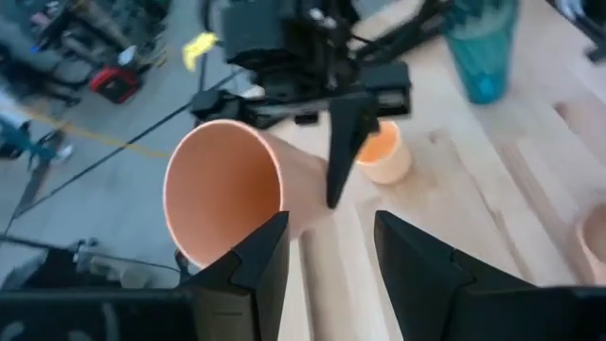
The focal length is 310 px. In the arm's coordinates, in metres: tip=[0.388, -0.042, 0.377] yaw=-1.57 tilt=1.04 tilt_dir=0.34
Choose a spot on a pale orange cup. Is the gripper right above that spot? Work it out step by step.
Pale orange cup: at (383, 161)
Going straight down, the gripper lands at: (464, 336)
Offset right in the image ≈ -0.040 m
Offset up in the image ≈ 0.225 m
Image right, in the arm's axes = (cos(yaw), sin(yaw)) = (cos(-1.57), sin(-1.57)) = (0.001, -1.000)
Image up, in the arm's axes = (-sin(yaw), cos(yaw)) = (1.000, 0.001)
Move = offset right × image right + offset up × image up = -0.040 × (0.001, -1.000) + 0.225 × (1.000, 0.001) = (0.225, 0.040) m
Goal = tip + move = (0.388, -0.042) + (0.225, 0.040) = (0.613, -0.002) m
Distance to move = √(0.225² + 0.040²) = 0.229 m
Lined up (within 0.02 m)? 0.229 ≥ 0.02, so no
